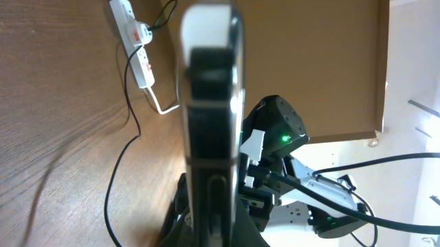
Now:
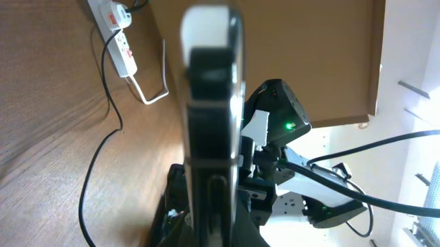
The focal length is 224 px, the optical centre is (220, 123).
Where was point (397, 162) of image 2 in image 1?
[409, 182]
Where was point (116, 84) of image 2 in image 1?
[135, 94]
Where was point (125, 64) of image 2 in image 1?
[144, 77]
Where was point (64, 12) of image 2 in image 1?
[97, 29]
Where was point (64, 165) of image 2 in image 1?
[89, 163]
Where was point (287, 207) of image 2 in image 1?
[293, 216]
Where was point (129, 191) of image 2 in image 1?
[143, 193]
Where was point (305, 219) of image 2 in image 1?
[310, 229]
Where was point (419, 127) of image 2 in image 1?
[432, 148]
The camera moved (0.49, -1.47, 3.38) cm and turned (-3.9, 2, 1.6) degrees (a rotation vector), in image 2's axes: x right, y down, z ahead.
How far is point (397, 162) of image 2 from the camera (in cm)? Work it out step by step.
Match in image 1: (409, 182)
Lens distortion: small
Without the rotation = (409, 182) rotated by (3.9, -2, -1.6) degrees = (395, 160)
Shift in x = 395 - 397 = -2 px, too small to triangulate
Depth by eye ≈ 290.0 cm
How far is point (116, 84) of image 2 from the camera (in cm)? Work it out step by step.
Match in image 1: (135, 94)
Lens distortion: small
Without the rotation = (135, 94) rotated by (3.9, -2, -1.6) degrees = (124, 80)
Shift in x = 124 - 116 = 8 px, too small to triangulate
Depth by eye ≈ 49.9 cm
